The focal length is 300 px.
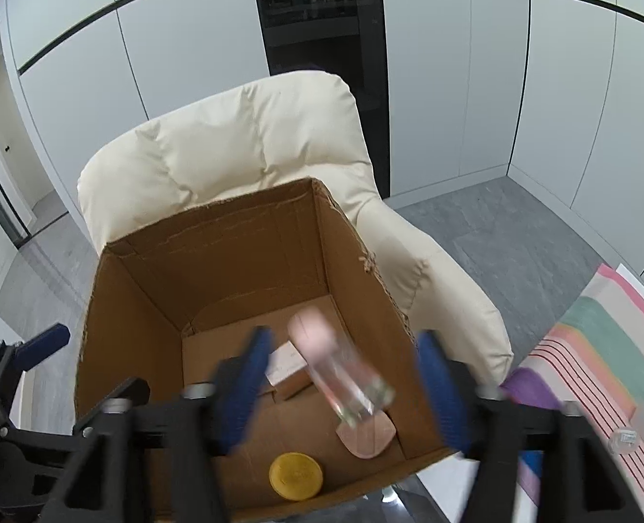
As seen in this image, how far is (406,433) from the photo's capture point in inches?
10.37

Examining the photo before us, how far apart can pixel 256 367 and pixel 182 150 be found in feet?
1.459

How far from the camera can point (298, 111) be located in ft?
1.441

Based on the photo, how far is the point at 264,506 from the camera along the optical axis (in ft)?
0.873

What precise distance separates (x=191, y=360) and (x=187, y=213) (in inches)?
9.45

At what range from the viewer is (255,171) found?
0.490 m

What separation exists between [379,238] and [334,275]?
0.097 metres

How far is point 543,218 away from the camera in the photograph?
108.1 cm

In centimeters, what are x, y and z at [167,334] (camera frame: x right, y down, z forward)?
(-23.6, 11.1, 39.9)

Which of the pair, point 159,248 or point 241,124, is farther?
point 241,124

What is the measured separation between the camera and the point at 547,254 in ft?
3.110

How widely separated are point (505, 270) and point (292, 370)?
935 millimetres

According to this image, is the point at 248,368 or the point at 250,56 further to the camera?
the point at 250,56

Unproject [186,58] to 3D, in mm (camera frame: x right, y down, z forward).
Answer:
(-376, -539, 602)

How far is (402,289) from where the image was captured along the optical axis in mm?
405

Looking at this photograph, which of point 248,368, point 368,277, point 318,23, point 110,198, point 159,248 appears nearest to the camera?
point 248,368

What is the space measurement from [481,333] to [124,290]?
427 millimetres

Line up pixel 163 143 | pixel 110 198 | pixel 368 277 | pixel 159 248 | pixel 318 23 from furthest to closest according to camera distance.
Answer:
pixel 318 23, pixel 163 143, pixel 110 198, pixel 159 248, pixel 368 277

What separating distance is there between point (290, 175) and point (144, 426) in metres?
0.476

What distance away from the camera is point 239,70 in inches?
26.87

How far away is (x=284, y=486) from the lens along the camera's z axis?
24.1cm

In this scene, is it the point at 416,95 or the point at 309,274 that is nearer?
the point at 309,274

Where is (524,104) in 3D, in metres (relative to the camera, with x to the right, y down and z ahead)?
(0.939, -0.744, 1.011)
